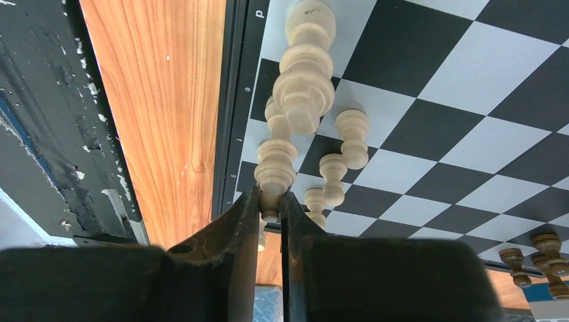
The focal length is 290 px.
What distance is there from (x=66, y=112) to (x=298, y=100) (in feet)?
0.603

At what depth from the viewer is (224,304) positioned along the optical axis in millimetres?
61

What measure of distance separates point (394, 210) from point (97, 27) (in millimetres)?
206

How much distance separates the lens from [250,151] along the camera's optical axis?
0.167 metres

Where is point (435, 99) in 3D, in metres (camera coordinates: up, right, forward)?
(0.027, 0.069, 0.127)

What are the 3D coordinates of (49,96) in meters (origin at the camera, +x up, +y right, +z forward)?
(0.038, -0.142, 0.175)

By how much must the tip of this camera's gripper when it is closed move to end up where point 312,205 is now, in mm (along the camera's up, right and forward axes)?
(-12, 26, 38)

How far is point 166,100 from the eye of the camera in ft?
0.557

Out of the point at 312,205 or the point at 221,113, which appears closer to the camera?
the point at 221,113

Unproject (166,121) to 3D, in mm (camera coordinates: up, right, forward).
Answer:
(24, -73, 182)

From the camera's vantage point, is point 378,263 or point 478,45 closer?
point 378,263

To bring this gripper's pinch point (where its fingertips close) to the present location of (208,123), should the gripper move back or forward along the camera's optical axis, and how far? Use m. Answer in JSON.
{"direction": "forward", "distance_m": 0.032}

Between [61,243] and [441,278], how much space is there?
46.0 cm

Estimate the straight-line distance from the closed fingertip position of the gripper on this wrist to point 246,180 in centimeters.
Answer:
4.5

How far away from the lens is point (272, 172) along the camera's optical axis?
0.114 metres

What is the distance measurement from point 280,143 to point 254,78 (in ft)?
0.109

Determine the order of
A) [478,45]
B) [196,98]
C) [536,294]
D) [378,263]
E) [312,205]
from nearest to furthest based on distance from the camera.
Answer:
1. [378,263]
2. [478,45]
3. [196,98]
4. [312,205]
5. [536,294]

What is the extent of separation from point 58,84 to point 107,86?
3.0 centimetres

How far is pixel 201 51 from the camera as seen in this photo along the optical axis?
0.468 ft

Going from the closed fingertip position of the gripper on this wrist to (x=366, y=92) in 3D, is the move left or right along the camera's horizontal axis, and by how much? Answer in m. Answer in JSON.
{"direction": "right", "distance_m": 0.044}

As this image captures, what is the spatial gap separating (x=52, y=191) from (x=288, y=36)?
0.273m

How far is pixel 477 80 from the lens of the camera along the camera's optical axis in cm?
11.9

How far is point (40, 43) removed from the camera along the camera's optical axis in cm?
14.6

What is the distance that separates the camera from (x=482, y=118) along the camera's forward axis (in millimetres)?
133

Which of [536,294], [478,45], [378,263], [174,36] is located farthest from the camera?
[536,294]

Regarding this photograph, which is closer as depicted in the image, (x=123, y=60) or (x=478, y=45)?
(x=478, y=45)

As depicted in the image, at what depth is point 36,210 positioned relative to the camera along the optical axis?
0.294 meters
